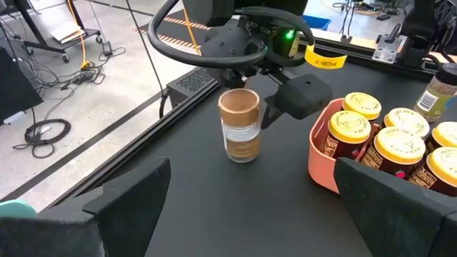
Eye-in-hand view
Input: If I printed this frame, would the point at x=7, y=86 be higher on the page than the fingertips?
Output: Yes.
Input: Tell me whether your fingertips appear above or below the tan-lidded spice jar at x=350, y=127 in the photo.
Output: In the photo, the fingertips are below the tan-lidded spice jar at x=350, y=127.
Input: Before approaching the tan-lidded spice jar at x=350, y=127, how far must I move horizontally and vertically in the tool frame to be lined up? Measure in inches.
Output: Go 5.5 in right and 1.5 in down.
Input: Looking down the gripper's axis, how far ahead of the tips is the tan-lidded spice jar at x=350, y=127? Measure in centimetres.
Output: About 17.6 cm along the axis.
